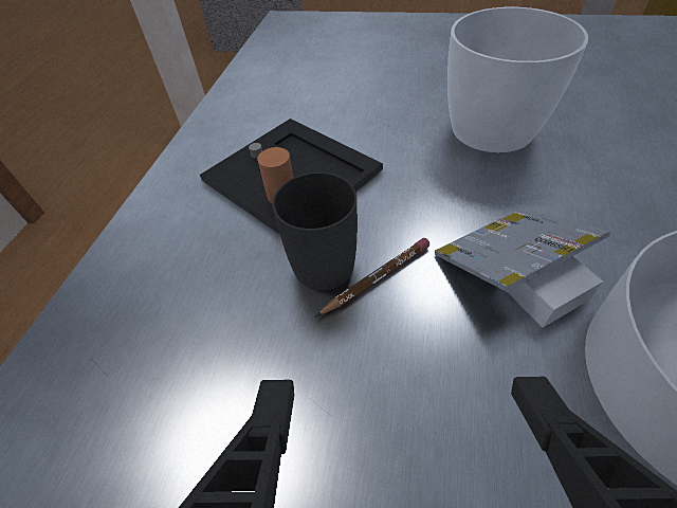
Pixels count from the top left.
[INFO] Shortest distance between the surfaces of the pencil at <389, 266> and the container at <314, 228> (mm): 8
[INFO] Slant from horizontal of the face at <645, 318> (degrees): 0
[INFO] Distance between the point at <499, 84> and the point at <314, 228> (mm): 209
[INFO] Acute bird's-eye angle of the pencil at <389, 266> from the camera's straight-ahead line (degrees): 57
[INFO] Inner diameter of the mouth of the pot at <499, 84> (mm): 115
